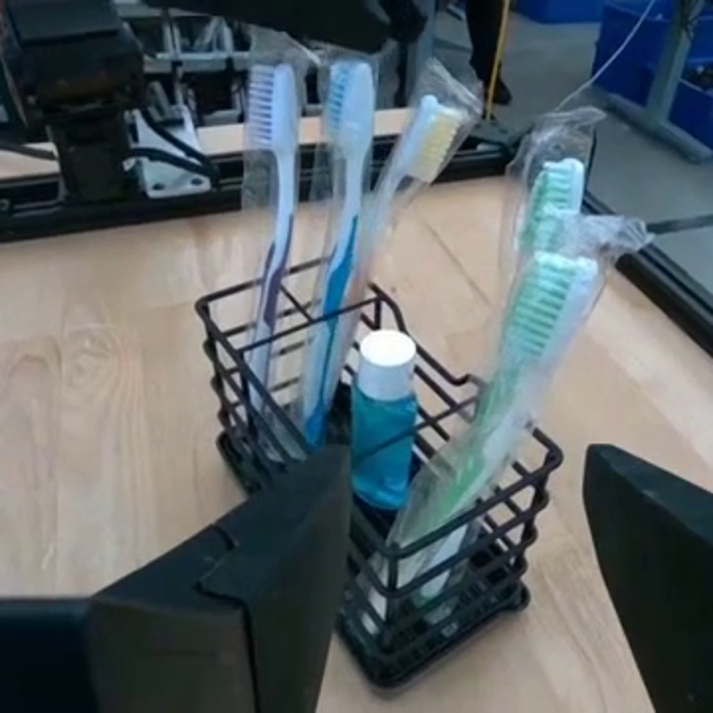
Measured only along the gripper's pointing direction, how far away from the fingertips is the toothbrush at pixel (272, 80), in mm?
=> Approximately 154 mm
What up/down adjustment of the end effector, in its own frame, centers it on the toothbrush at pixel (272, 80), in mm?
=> Up 69 mm
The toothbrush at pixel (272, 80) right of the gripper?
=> No
